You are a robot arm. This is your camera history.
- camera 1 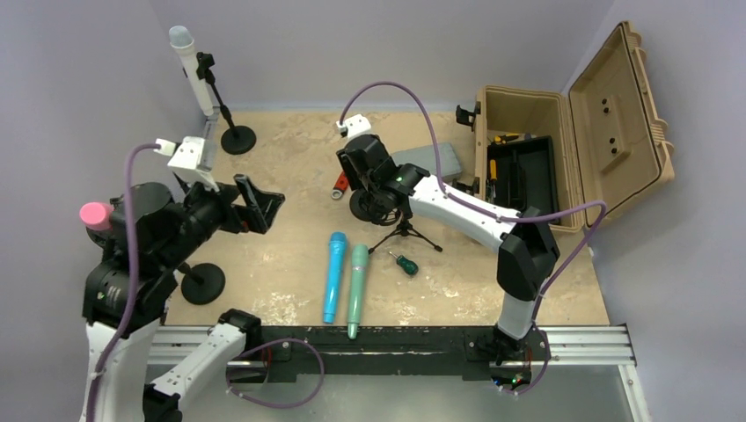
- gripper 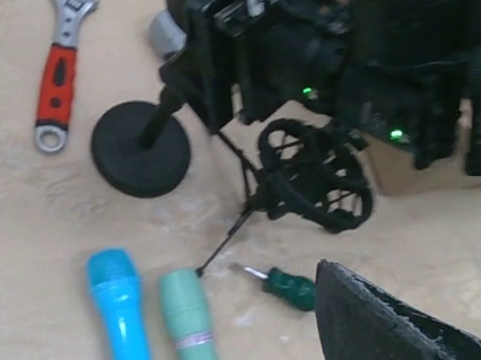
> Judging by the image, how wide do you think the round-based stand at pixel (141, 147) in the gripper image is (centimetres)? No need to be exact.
about 11cm
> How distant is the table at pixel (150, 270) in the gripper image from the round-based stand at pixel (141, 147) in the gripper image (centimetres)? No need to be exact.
about 13cm
